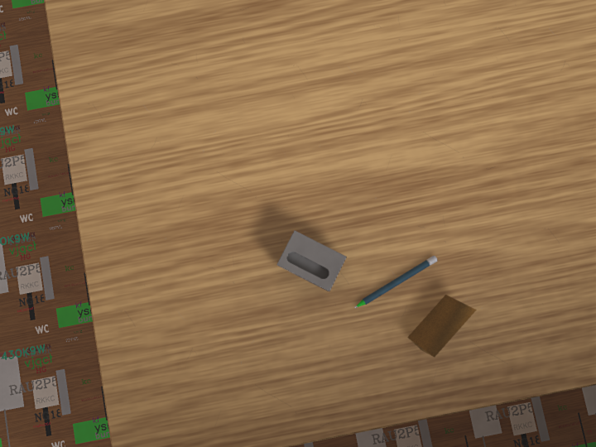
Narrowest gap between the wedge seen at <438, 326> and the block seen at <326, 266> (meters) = 0.107
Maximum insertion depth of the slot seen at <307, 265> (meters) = 0.015
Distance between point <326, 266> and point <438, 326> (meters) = 0.142
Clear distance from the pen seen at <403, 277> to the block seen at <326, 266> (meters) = 0.036
